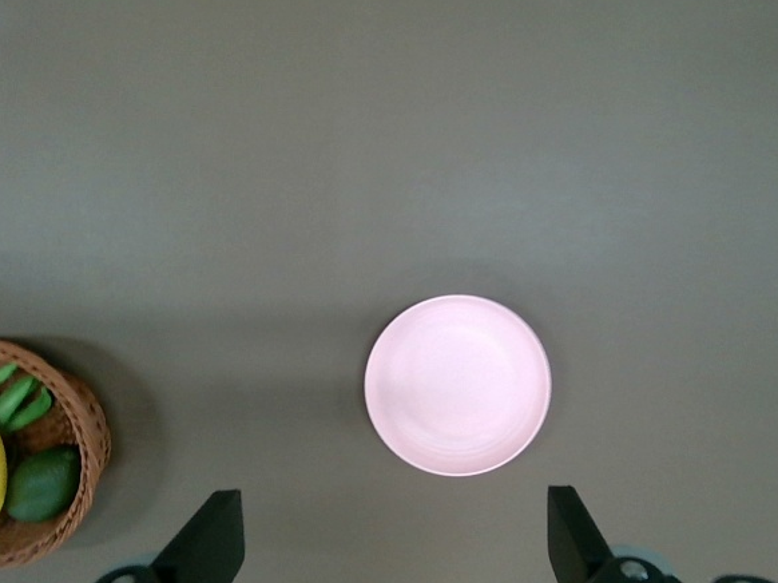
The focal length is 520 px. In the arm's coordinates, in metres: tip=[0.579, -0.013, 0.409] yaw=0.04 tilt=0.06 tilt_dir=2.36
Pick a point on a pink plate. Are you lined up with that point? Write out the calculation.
Pink plate: at (456, 384)
Going straight down, the gripper lands at: (431, 336)
Gap right in the image ≈ 0.027 m
Gap up in the image ≈ -0.054 m
Image right, in the arm's axes = (cos(yaw), sin(yaw)) = (cos(0.04), sin(0.04)) = (0.999, 0.040)
Image up, in the arm's axes = (-sin(yaw), cos(yaw)) = (-0.040, 0.999)
Move = gap right · image right + gap up · image up = 0.027 · (0.999, 0.040) + (-0.054) · (-0.040, 0.999) = (0.029, -0.053) m
New position = tip + move = (0.579, -0.013) + (0.029, -0.053) = (0.608, -0.066) m
Length of the move = √(0.029² + (-0.053)²) = 0.060 m
Lined up (within 0.02 m)? 0.060 ≥ 0.02, so no
